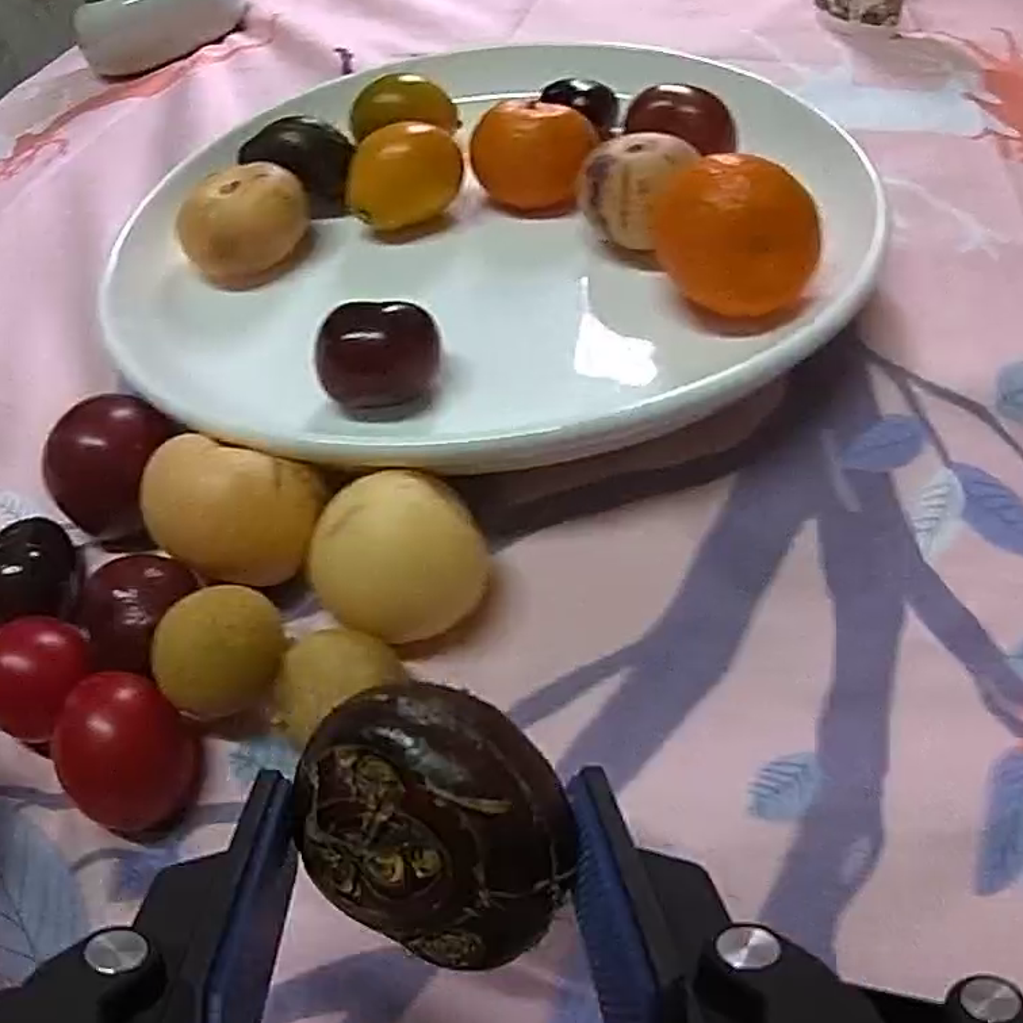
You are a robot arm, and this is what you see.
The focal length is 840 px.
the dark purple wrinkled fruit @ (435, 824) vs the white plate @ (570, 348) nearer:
the dark purple wrinkled fruit
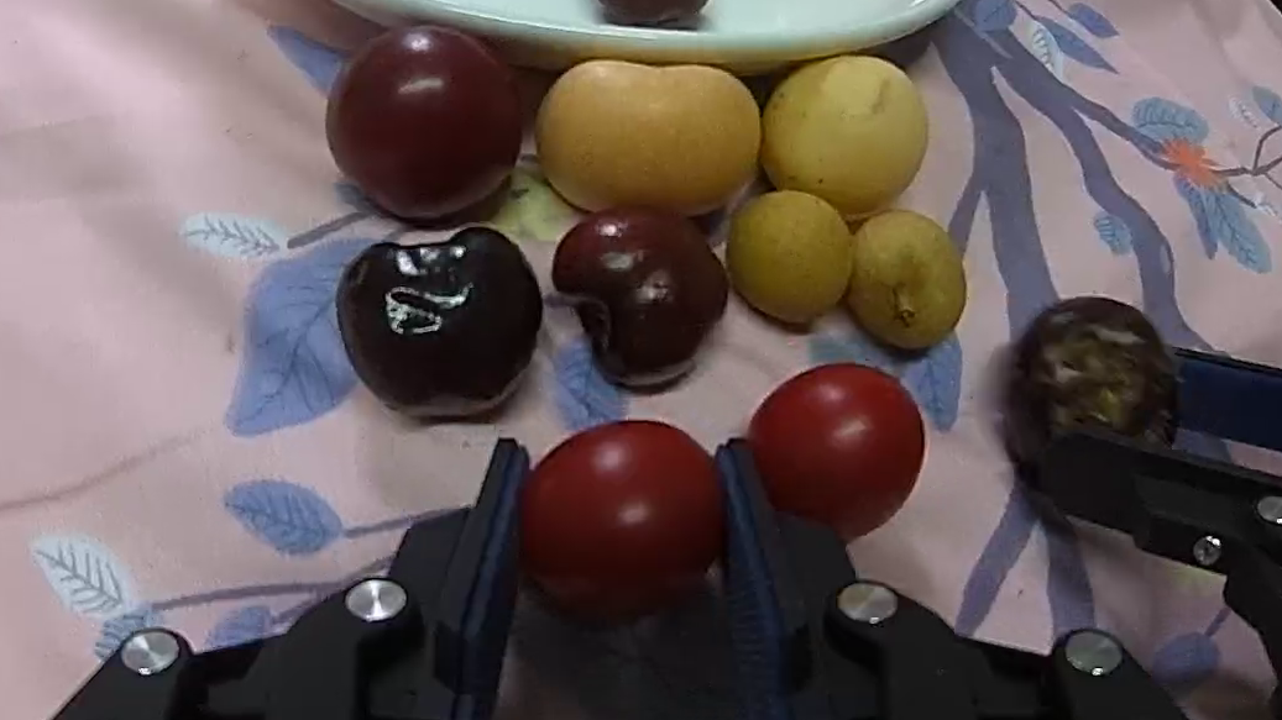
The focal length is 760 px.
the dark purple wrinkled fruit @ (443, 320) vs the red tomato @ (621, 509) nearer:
the red tomato
